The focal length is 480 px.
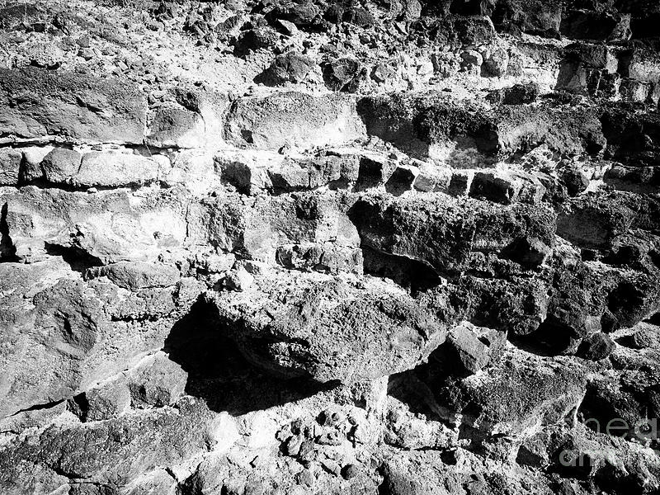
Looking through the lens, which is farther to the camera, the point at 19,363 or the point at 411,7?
the point at 411,7

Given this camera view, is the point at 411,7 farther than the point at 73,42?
Yes

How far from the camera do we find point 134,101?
5.41 ft

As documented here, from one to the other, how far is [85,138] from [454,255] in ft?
4.57

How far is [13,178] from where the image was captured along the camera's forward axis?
1.57m

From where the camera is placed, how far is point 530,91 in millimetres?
2080

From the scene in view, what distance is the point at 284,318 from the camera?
66.2 inches

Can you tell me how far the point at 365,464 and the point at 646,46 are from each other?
95.3 inches

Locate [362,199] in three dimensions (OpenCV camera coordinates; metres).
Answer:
(0.13, -0.19, 1.93)

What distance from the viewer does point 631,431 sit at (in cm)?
212

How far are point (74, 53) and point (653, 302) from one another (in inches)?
103

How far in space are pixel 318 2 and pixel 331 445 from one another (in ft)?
6.05

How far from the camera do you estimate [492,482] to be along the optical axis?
2033 millimetres

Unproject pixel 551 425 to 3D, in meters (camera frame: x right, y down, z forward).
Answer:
(1.01, 0.81, 2.16)

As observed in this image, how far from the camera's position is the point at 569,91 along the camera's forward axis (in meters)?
2.29

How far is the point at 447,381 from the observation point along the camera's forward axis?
2.05 metres

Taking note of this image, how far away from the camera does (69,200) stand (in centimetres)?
161

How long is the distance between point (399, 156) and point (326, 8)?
684 mm

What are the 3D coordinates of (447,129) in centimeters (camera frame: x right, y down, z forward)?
(48, -48, 196)

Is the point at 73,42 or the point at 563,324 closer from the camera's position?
the point at 73,42

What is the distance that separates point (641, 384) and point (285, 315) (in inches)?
65.9
